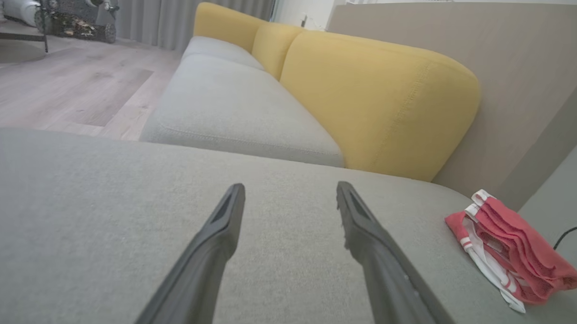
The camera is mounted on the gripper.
[request] In this image, which is closer: point [90, 319] or the garment seen at [512, 249]?
[reply] point [90, 319]
[request] quick q: the beige wall panel seen at [522, 73] under 150 centimetres from the cam? Write 1 for yes and 0 for no.
[reply] 1
[request] Is the yellow back cushion seen at [379, 98] further away from the camera than point [170, 185]? Write 1 for yes and 0 for no.
[reply] 1
